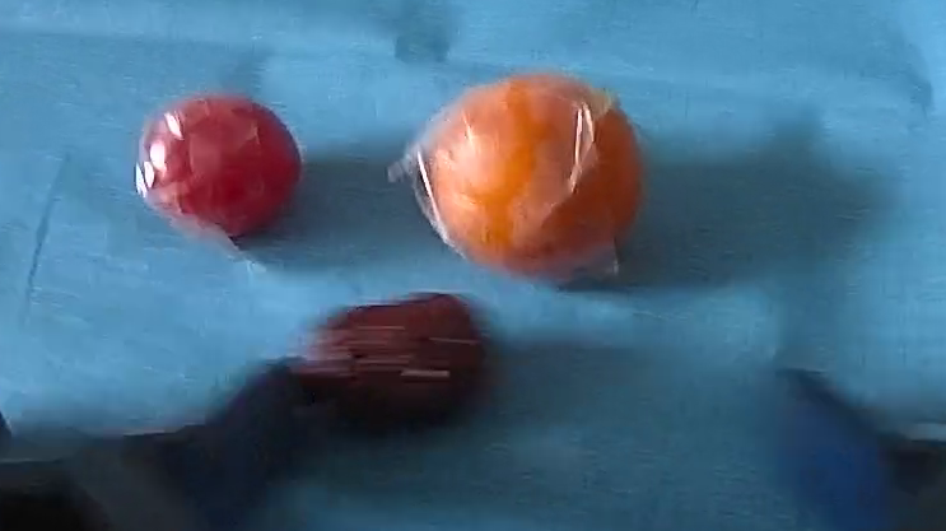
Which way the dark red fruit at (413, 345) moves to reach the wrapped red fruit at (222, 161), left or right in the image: left.
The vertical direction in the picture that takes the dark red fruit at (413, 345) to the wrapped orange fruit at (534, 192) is up.
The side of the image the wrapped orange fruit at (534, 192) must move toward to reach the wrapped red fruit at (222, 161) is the left.
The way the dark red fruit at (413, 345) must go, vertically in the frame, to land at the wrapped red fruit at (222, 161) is up.
